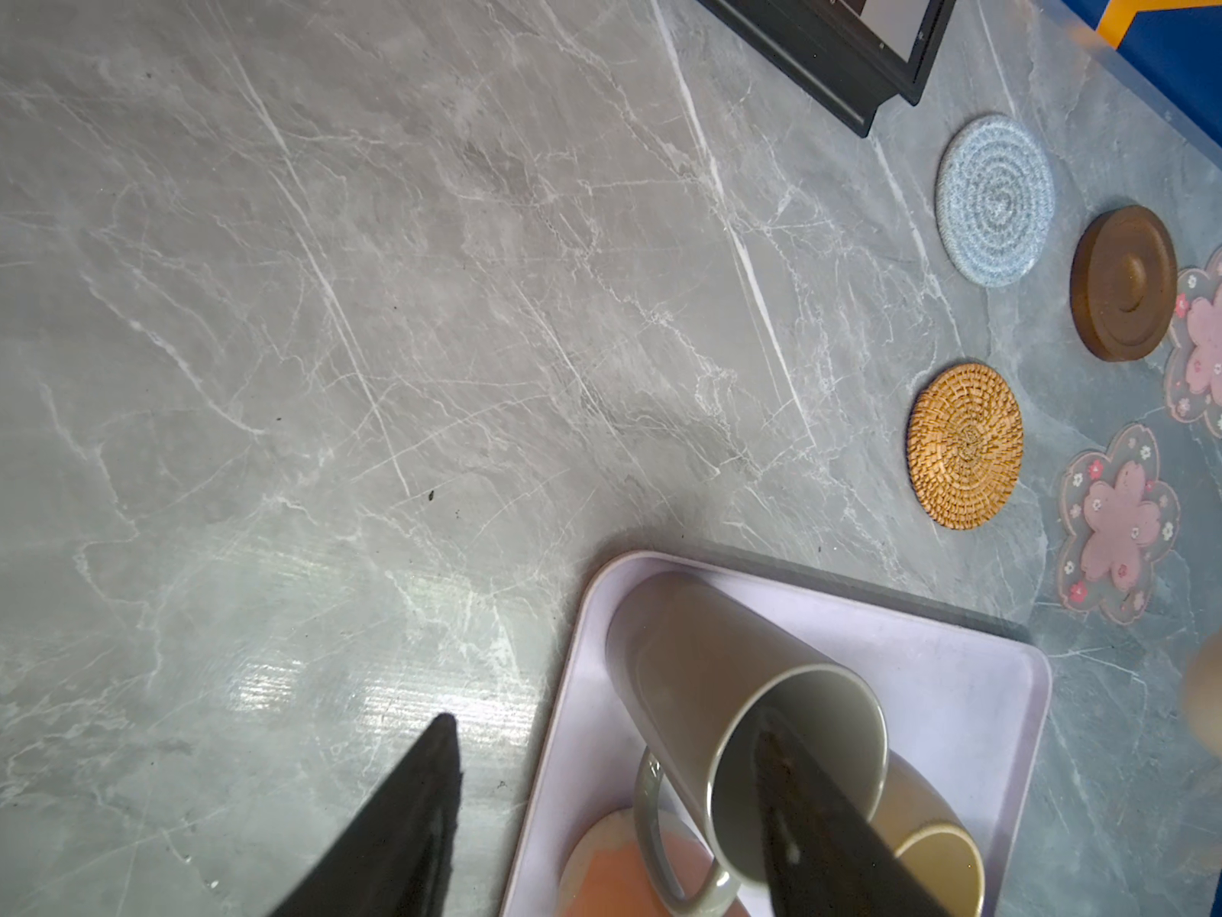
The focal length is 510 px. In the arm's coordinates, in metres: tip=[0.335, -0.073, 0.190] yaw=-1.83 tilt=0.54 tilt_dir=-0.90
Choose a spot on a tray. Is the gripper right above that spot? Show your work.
Tray: at (959, 682)
Going straight down, the gripper lands at: (495, 540)
Gap right in the picture ≈ 0.328 m
Gap up in the picture ≈ -0.121 m
Picture right, in the arm's axes = (cos(yaw), sin(yaw)) = (cos(-1.83), sin(-1.83)) = (-0.256, -0.967)
Picture up, in the arm's axes = (-sin(yaw), cos(yaw)) = (0.967, -0.256)
Move = gap right × picture right + gap up × picture up = 0.328 × (-0.256, -0.967) + (-0.121) × (0.967, -0.256) = (-0.201, -0.286) m
New position = tip + move = (0.335, -0.073) + (-0.201, -0.286) = (0.134, -0.359) m
Length of the move = √((-0.201)² + (-0.286)²) = 0.350 m
Lined up (within 0.02 m)? 0.350 ≥ 0.02, so no
